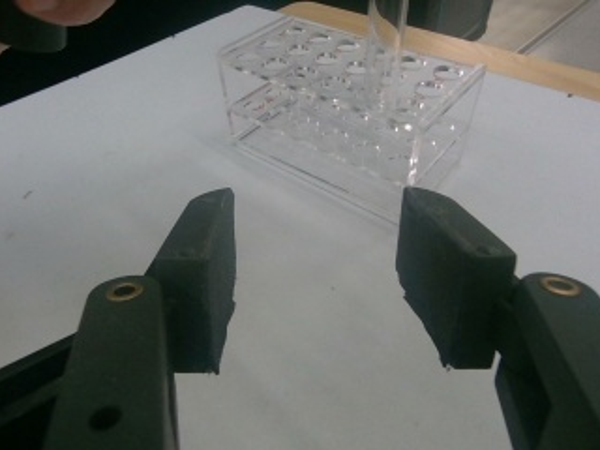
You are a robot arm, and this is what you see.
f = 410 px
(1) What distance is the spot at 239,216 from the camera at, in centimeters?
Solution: 26.8cm
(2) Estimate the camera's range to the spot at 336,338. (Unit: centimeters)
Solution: 20.6cm
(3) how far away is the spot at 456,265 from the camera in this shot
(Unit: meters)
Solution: 0.079m
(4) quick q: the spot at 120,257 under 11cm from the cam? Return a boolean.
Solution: False
